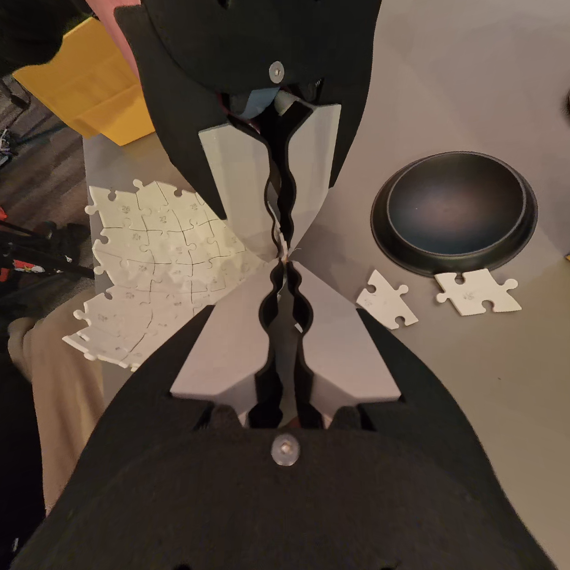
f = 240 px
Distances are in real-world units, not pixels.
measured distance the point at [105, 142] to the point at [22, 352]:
0.288 meters
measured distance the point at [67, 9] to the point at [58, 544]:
0.215 meters
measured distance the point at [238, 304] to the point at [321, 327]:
0.035 meters
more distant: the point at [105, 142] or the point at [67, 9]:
The point at [105, 142]
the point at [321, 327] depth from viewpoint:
0.086 meters
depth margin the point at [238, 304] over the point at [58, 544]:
0.056 meters
